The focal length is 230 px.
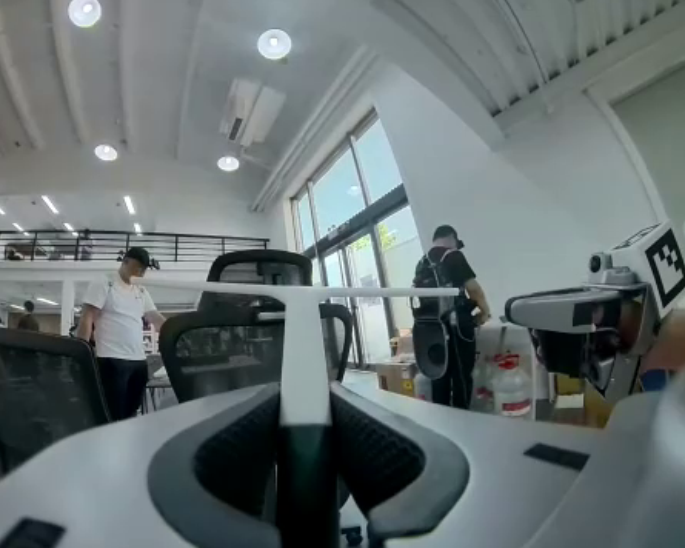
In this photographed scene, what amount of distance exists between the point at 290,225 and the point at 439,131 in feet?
13.29

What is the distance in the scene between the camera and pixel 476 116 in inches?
65.88

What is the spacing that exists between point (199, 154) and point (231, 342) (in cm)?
631.6

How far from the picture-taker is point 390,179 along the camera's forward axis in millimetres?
3574

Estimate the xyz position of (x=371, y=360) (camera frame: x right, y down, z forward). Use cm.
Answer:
(54.6, 154.3, 404.9)

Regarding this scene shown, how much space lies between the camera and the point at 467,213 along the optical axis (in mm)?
2430

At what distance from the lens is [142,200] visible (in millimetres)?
4344

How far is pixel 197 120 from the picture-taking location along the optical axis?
3.91m

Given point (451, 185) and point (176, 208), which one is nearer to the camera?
point (451, 185)

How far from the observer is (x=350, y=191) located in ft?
14.18

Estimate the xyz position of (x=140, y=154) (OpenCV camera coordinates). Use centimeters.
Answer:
(-501.3, -312.2, 414.7)

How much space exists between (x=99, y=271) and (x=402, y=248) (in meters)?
5.99

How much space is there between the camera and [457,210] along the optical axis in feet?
8.22

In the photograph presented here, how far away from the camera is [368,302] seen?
13.555 ft

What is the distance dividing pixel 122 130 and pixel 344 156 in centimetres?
518.4

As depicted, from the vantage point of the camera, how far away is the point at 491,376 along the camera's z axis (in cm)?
158.9

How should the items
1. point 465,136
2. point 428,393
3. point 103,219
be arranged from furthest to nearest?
point 103,219 > point 465,136 > point 428,393

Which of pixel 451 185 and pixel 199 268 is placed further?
pixel 199 268

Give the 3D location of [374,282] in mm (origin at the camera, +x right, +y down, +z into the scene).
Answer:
(550, 144, 3972)

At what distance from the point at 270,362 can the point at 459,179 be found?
275.3 cm

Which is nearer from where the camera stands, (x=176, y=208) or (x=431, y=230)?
(x=431, y=230)

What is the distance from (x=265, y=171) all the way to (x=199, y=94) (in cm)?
267.2

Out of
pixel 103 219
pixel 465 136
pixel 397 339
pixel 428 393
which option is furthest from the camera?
pixel 103 219
